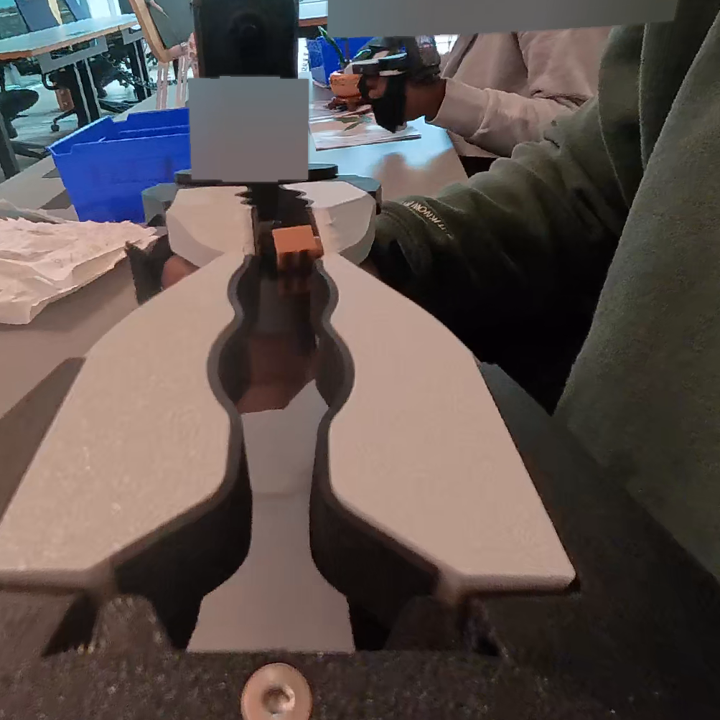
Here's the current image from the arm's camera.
What's the range from the camera to the blue bin at pixel x=120, y=159, in meters? -> About 0.63 m
What's the range from the camera to pixel x=405, y=281, in meters? -> About 0.35 m
What's the range from the camera to the white bag at pixel x=1, y=264, in meters? -> About 0.49 m
What's the range from the camera to pixel x=171, y=19, in meters? -> About 1.01 m
